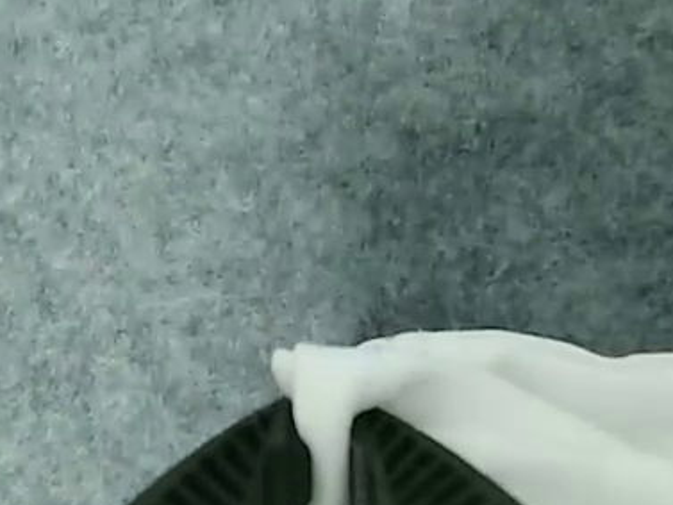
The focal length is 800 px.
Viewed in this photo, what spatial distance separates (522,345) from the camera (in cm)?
14.3

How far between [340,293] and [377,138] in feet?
0.105

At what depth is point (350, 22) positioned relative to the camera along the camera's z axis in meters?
0.162

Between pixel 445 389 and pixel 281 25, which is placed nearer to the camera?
pixel 445 389

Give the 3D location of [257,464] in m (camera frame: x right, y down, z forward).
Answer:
(-0.011, 0.030, 0.111)

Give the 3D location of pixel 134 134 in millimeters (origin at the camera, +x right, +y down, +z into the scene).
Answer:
(-41, -24, 168)

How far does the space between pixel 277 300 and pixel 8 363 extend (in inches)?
2.32

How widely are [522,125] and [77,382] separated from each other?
0.105 meters

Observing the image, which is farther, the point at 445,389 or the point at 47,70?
the point at 47,70

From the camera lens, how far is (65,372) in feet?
0.559

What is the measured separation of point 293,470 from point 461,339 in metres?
0.042

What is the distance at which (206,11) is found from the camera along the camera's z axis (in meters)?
0.165

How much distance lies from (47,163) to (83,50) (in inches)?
0.95

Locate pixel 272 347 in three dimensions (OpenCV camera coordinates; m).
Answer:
(-0.013, 0.019, 0.165)

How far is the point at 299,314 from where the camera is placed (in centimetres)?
16.4

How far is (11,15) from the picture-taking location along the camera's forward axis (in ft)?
0.560

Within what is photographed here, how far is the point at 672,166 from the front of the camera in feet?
0.507

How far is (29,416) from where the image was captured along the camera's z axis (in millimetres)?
172

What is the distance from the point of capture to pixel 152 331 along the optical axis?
0.168 metres

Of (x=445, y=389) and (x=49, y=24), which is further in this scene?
(x=49, y=24)

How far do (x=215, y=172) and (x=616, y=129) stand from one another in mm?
80
